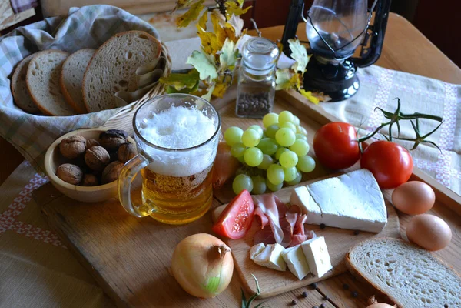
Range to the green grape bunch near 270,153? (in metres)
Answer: 0.810
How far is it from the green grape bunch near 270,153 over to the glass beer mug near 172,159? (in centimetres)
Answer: 16.5
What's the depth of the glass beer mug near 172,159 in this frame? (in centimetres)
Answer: 68.4
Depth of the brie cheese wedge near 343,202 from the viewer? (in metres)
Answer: 0.768
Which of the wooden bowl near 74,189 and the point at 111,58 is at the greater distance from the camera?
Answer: point at 111,58
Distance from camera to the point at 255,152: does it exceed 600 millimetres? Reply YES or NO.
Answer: YES
